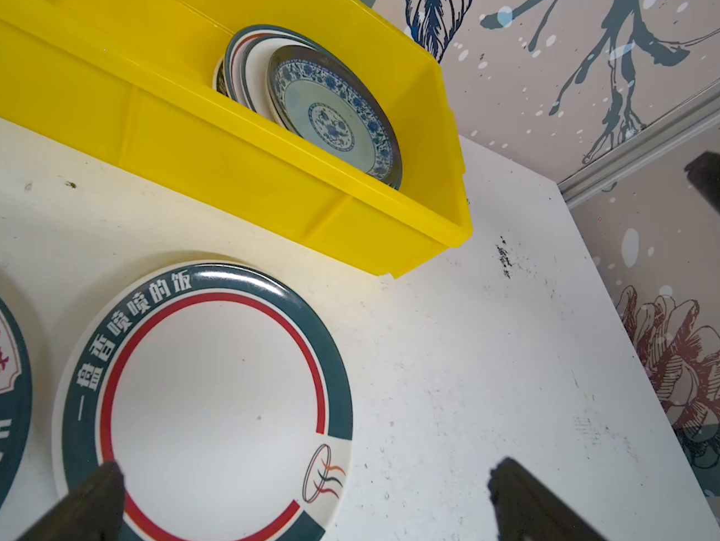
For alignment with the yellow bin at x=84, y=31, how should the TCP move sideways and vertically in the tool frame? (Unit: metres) left 0.110, up 0.101
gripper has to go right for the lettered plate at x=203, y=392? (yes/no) no
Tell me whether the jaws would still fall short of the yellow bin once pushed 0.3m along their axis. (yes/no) no
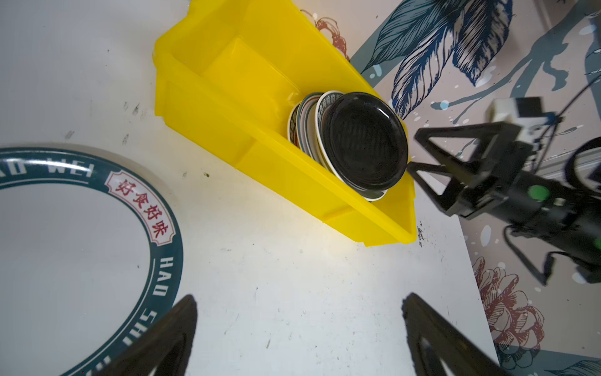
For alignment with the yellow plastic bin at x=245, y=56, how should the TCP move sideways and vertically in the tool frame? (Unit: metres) left 0.086, up 0.106
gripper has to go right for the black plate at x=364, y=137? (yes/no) yes
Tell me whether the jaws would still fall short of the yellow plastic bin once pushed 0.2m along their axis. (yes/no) yes
